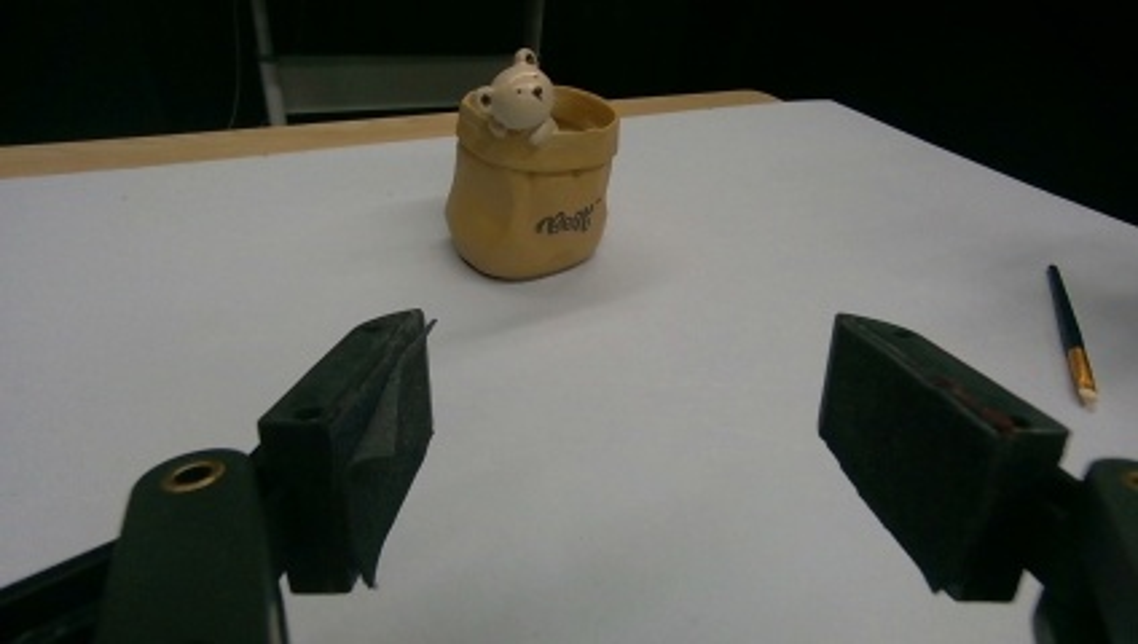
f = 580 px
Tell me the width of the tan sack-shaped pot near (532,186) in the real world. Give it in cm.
7.3 cm
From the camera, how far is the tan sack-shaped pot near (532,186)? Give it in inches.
10.6 in
